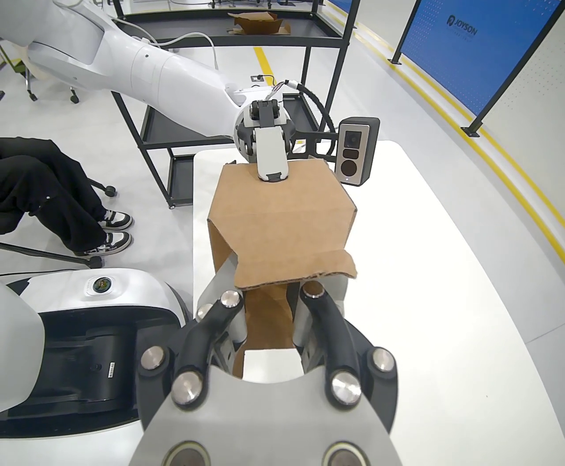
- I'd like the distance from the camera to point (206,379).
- 0.06 meters
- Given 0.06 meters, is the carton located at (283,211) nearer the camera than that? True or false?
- False
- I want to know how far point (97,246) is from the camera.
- 0.84 meters
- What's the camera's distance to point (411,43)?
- 2.04 meters
